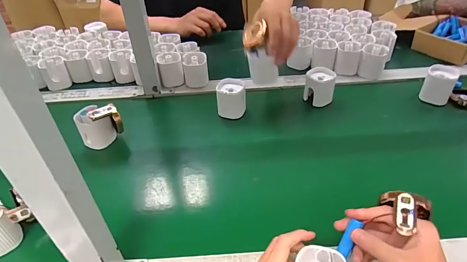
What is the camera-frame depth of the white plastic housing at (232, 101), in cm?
67.0
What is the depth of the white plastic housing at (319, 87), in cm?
69.3
